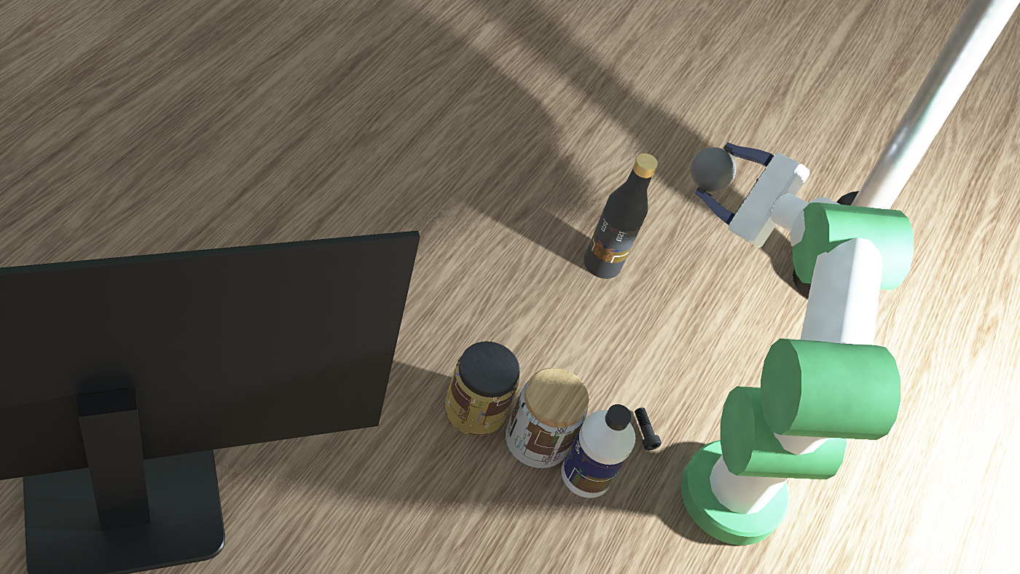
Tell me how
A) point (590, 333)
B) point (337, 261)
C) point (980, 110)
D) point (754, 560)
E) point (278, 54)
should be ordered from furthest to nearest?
point (980, 110) → point (278, 54) → point (590, 333) → point (754, 560) → point (337, 261)

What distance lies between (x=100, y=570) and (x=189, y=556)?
98mm

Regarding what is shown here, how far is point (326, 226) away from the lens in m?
1.67

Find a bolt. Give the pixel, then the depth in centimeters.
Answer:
[647,430], 154.8 centimeters

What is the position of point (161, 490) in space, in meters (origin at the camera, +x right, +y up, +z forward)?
(-0.420, -0.246, 1.370)

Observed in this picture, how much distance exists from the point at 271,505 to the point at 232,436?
155 millimetres

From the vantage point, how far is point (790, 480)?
157.1 centimetres

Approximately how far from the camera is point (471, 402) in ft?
4.74

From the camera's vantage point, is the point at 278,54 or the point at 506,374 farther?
the point at 278,54

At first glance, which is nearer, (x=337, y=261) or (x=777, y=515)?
(x=337, y=261)

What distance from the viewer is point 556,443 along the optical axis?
144.6 cm

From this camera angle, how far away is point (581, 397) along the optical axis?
4.711 feet

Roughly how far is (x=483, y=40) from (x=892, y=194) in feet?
2.50

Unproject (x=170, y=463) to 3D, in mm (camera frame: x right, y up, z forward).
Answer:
(-416, -217, 1393)

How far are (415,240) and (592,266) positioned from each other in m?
0.67

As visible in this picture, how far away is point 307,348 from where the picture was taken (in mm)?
1173

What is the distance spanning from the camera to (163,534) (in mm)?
1339

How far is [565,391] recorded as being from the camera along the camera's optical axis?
4.711 feet

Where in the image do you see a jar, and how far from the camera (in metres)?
(547,417), 1.408 metres
